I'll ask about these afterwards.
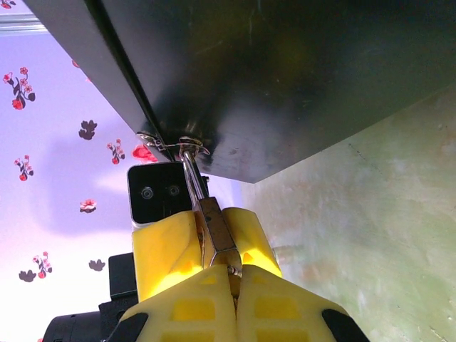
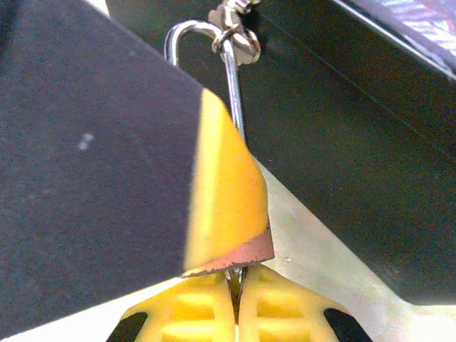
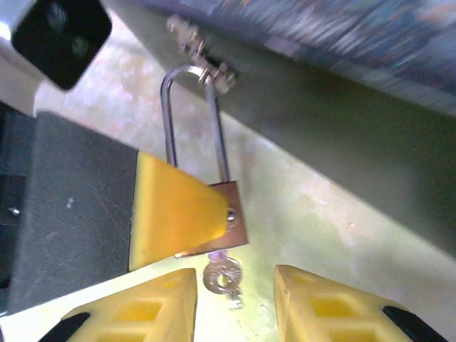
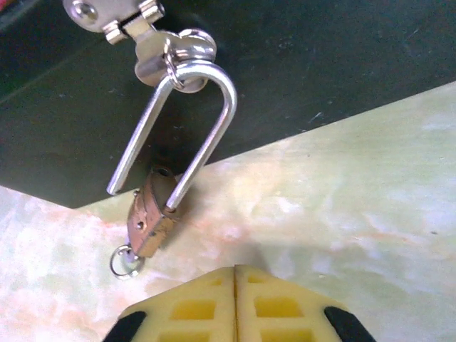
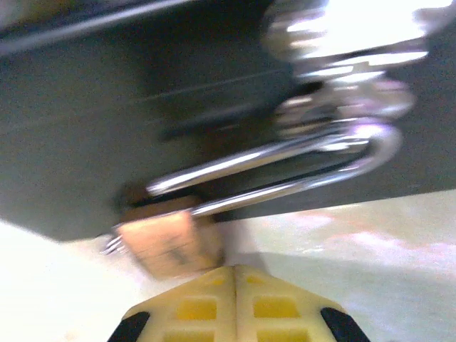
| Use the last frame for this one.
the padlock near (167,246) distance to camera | 8.8cm. |
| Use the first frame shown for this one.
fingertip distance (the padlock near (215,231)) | 1.8cm. |
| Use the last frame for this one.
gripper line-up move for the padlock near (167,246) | Left by 2.1cm, up by 1.4cm. |
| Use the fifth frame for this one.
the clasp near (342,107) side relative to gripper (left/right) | Right. |
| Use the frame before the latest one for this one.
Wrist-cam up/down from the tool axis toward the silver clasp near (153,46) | Up. |
